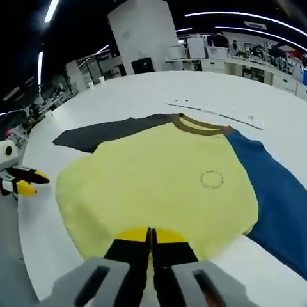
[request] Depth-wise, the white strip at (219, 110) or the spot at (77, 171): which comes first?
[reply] the spot at (77, 171)
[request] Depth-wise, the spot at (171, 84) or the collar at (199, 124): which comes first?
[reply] the collar at (199, 124)
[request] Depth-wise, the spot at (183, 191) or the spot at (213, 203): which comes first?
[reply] the spot at (213, 203)
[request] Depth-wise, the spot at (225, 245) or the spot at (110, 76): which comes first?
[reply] the spot at (225, 245)
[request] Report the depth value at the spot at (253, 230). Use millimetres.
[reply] 105 mm
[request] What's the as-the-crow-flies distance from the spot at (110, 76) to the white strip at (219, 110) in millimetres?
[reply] 5566 mm
